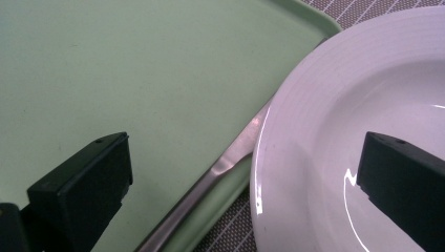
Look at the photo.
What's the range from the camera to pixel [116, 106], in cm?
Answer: 17.8 centimetres.
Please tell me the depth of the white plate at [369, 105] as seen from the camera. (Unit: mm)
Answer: 139 millimetres.
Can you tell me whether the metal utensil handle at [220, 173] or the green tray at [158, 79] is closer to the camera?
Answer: The metal utensil handle.
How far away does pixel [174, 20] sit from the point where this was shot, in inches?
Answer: 7.7 inches.
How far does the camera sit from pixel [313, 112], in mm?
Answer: 129 millimetres.
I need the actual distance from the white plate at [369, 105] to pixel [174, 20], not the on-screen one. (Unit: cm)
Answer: 16.2 centimetres.
